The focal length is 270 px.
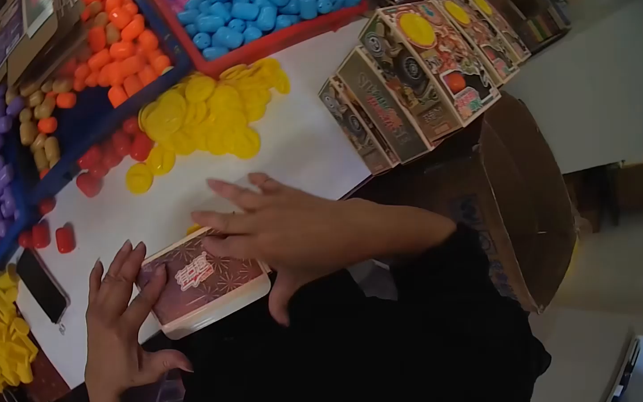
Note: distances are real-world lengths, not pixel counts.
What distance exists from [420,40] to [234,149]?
1.049 ft

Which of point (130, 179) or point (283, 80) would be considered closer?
point (130, 179)

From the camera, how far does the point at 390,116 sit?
14.72 inches

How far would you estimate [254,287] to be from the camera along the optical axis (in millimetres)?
243

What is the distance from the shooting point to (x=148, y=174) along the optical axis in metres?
0.382

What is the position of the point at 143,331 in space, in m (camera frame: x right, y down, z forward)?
(-0.296, 0.223, 0.350)

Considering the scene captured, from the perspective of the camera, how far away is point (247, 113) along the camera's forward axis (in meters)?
0.421

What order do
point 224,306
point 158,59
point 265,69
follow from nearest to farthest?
point 224,306, point 158,59, point 265,69

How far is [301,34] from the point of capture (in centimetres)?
43.7

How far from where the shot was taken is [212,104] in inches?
15.72

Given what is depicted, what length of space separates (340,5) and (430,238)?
46.8 centimetres

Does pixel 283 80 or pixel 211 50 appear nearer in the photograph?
pixel 211 50

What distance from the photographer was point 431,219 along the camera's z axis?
27.3 centimetres

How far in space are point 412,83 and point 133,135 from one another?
423 millimetres

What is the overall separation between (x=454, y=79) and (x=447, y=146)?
362 mm

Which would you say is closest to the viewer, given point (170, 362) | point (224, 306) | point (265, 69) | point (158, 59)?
point (170, 362)

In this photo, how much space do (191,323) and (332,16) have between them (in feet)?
1.763

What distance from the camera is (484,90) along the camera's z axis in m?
0.313

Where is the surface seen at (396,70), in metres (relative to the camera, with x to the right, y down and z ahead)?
(0.101, -0.171, 0.322)

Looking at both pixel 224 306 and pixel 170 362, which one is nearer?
pixel 170 362

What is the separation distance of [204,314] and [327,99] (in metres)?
0.388

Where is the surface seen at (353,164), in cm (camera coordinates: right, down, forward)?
(5.8, -6.5, 48.3)

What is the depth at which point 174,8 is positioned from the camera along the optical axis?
0.392 metres
